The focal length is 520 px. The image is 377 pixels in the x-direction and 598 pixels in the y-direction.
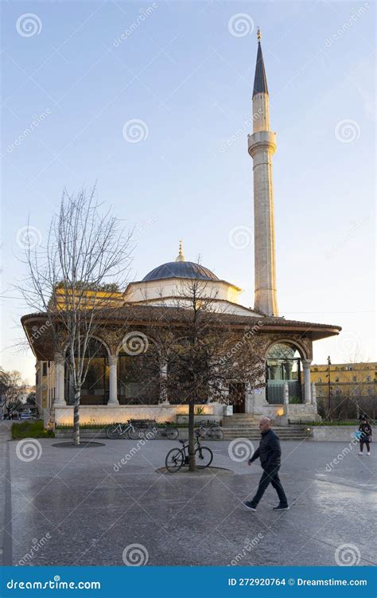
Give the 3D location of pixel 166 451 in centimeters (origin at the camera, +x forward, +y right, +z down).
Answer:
(1781, -75, 522)

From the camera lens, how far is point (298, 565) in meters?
5.64

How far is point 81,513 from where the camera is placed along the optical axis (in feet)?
26.9

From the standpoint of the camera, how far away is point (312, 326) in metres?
29.6

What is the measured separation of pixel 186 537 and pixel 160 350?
699 cm

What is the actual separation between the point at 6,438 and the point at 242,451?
1216 centimetres

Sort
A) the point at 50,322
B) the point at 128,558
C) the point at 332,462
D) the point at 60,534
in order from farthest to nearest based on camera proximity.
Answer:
the point at 50,322 > the point at 332,462 > the point at 60,534 > the point at 128,558

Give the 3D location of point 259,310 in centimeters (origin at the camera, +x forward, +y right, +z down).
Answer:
(3600, 491, 82)

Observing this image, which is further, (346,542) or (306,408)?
(306,408)

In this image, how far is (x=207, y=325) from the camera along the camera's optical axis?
13523mm

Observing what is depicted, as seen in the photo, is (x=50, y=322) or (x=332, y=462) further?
(x=50, y=322)

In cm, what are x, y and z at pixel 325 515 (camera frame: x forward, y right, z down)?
(812, 214, 337)

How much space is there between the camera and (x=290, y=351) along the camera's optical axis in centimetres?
3103

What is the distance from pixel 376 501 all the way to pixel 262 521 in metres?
2.95

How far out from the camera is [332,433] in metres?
24.7

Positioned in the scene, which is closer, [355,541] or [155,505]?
[355,541]

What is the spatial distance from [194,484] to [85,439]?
1214 centimetres

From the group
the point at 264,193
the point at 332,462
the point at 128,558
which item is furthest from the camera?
the point at 264,193

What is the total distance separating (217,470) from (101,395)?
51.2 ft

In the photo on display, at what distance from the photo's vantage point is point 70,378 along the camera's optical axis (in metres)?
26.2

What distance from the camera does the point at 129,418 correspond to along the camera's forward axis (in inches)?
1042

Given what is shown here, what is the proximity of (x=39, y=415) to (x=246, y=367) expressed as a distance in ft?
173

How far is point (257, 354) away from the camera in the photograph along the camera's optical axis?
14828 millimetres
